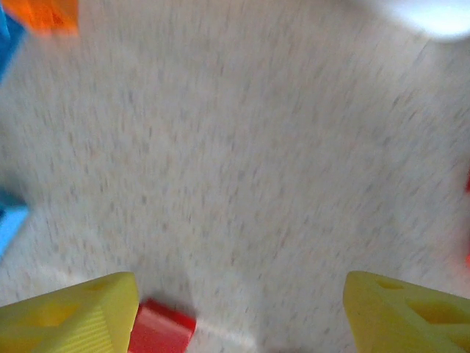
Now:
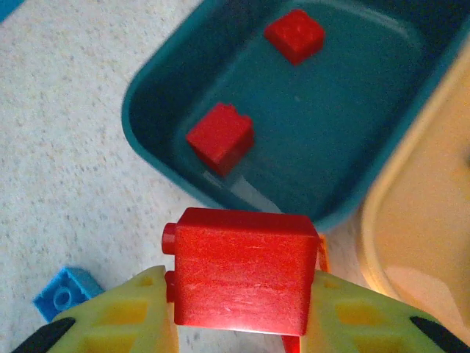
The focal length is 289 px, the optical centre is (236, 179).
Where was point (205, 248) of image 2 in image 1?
moved
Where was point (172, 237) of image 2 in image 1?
moved
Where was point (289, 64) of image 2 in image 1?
out of view
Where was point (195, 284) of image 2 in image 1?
moved
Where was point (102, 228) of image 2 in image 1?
out of view
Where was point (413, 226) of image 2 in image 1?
out of view
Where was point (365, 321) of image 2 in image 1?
on the gripper
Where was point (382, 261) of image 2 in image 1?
out of view
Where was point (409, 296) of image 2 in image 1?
out of view
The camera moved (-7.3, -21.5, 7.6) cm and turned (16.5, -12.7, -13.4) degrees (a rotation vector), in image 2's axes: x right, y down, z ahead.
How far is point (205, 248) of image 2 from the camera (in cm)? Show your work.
Same point in image 1: it moved, so can't triangulate
Depth by eye ≈ 7.8 cm
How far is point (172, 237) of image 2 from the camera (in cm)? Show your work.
Same point in image 1: it moved, so can't triangulate
Depth by eye ≈ 8.1 cm
